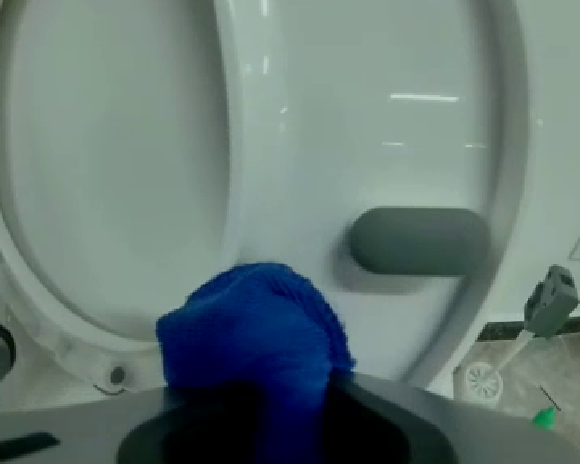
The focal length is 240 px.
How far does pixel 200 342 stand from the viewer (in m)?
0.084

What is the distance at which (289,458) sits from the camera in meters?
0.072

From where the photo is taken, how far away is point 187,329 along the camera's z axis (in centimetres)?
8.6

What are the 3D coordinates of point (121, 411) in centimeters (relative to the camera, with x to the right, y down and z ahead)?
(-4.7, 4.9, 4.9)

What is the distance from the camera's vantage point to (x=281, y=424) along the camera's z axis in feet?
0.252

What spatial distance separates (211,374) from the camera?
0.081 metres

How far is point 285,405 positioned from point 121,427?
0.187ft

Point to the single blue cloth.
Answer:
(255,337)

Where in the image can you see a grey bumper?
(413, 239)

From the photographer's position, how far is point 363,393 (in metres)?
0.072

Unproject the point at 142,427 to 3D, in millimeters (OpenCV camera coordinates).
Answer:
(-38, 49, 45)

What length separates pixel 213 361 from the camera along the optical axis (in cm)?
8.2

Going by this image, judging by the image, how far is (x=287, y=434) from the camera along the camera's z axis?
7.6cm
